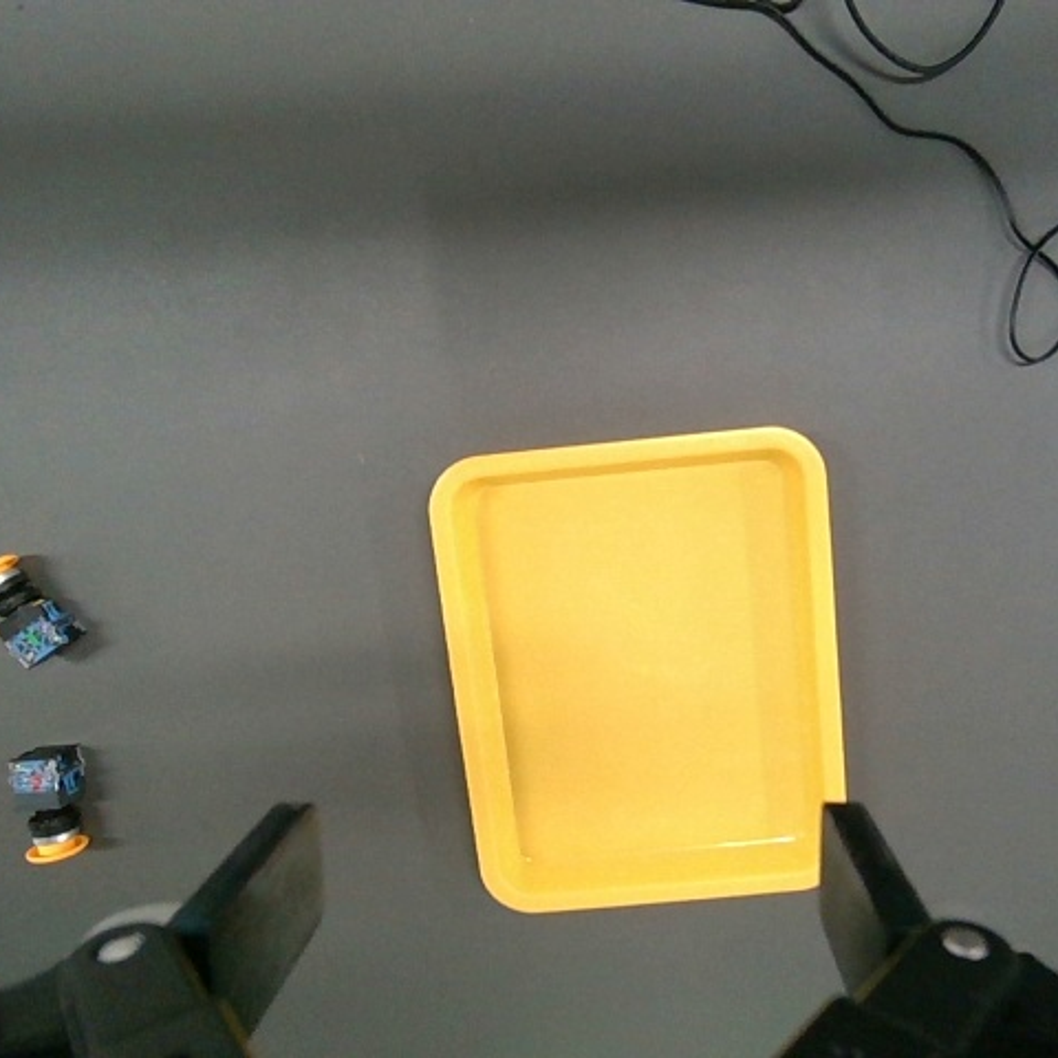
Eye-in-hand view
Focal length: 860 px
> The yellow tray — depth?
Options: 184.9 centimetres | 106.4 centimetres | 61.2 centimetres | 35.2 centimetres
61.2 centimetres
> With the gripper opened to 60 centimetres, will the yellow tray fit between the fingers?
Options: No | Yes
Yes
